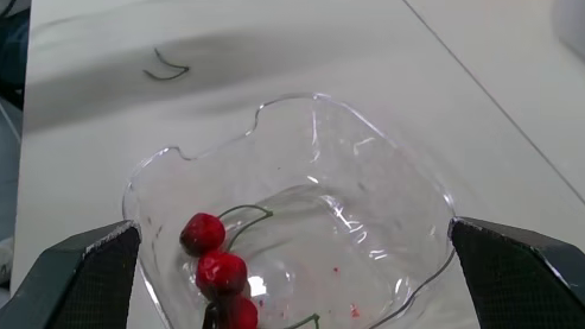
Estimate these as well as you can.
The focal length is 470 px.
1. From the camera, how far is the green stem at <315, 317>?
About 0.268 metres
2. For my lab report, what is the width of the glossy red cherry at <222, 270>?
About 0.031 metres
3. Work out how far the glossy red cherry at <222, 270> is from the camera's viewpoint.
About 0.281 metres
